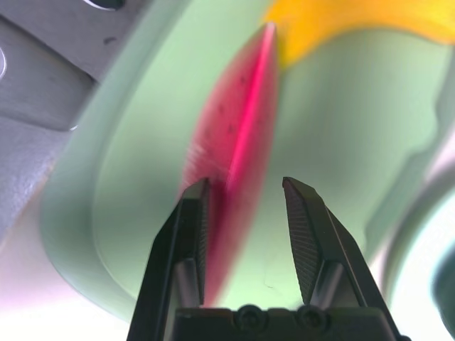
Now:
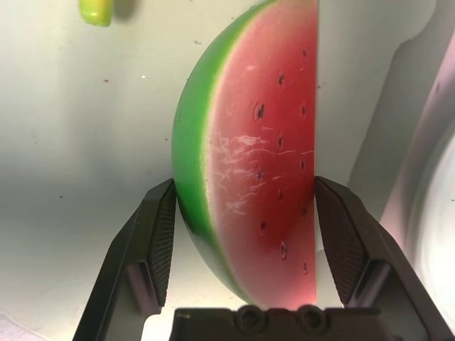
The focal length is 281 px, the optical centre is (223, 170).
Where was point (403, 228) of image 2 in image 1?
[383, 267]
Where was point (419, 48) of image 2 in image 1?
[416, 158]
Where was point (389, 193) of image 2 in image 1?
[381, 242]
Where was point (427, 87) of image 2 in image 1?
[416, 182]
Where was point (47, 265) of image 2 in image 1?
[121, 244]
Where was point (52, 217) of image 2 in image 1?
[141, 206]
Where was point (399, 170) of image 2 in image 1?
[390, 229]
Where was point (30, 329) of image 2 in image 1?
[84, 297]
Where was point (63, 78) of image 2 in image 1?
[191, 106]
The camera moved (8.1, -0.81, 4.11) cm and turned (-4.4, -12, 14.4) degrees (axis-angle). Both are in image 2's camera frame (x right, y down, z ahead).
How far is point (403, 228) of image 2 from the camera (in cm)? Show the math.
Same point in image 1: (383, 267)
Lens distortion: small
With the camera's turn undone = (383, 267) rotated by (4.4, 12, -14.4) degrees = (489, 201)
Parallax in x = 489 - 403 = 86 px
Pixels from centre = 489 - 223 = 266 px
Depth = (focal length · move right - pixels from centre · move ahead) / parallax = (281 · 8.1 - 266 · 4.11) / 86 = (2276.1 - 1093.26) / 86 = 1182.84 / 86 = 13.8 cm
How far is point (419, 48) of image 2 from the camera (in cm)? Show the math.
Same point in image 1: (416, 158)
Lens distortion: small
With the camera's turn undone = (416, 158) rotated by (4.4, 12, -14.4) degrees = (507, 66)
Parallax in x = 507 - 419 = 88 px
Pixels from centre = 507 - 223 = 284 px
Depth = (focal length · move right - pixels from centre · move ahead) / parallax = (281 · 8.1 - 284 · 4.11) / 88 = (2276.1 - 1167.24) / 88 = 1108.86 / 88 = 12.6 cm
